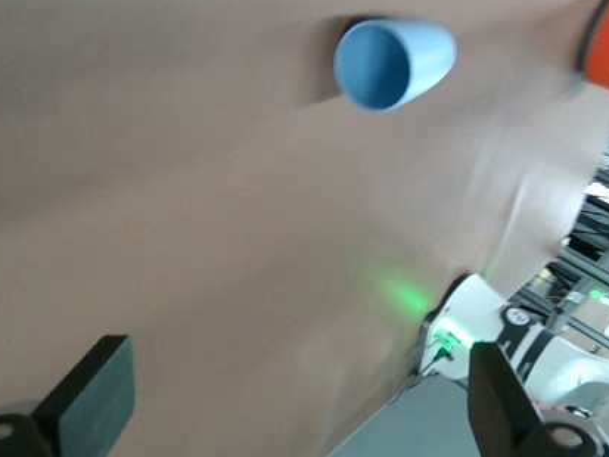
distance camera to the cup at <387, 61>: 51 cm
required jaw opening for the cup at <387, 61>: 7 cm
